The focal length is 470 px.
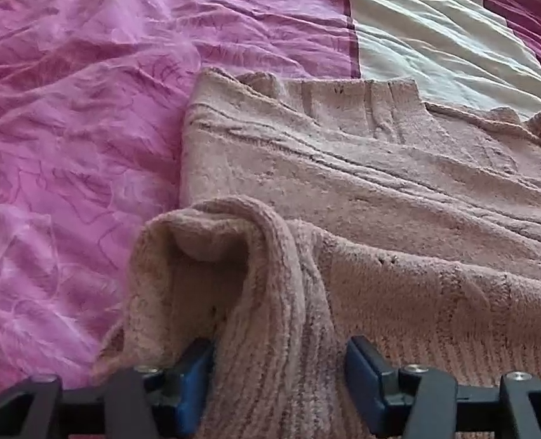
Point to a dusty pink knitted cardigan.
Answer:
(463,252)

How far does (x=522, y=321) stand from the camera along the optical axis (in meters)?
0.150

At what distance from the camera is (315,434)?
12.2cm

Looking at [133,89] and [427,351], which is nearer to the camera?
[427,351]

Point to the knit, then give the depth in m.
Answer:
(273, 278), 0.136 m

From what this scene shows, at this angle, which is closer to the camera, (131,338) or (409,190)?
(131,338)

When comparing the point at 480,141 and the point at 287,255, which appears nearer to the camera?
the point at 287,255

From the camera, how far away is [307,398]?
12.7cm

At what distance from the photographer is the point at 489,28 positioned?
57.5cm

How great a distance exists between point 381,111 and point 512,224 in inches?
5.17

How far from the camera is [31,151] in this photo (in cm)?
23.0

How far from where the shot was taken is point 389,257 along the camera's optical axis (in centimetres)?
15.9

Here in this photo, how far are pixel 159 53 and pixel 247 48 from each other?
0.083m

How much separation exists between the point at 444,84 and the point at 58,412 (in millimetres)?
420

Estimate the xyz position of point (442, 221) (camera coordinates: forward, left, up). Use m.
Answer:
(0.215, -0.082, 0.000)

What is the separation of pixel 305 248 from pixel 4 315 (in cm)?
10.8

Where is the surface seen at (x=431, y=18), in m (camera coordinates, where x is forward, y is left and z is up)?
(0.582, -0.220, 0.279)

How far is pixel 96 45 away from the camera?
31.7 centimetres

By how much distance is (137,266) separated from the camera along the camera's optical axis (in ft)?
0.470
